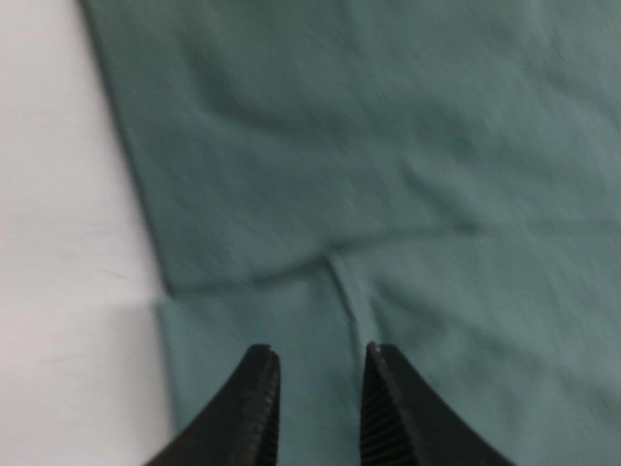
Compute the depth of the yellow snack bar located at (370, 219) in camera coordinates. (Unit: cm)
No yellow snack bar in view

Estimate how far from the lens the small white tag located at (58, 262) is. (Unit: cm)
Not found

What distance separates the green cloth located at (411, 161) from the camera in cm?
18.2

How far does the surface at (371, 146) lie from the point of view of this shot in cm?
18.1

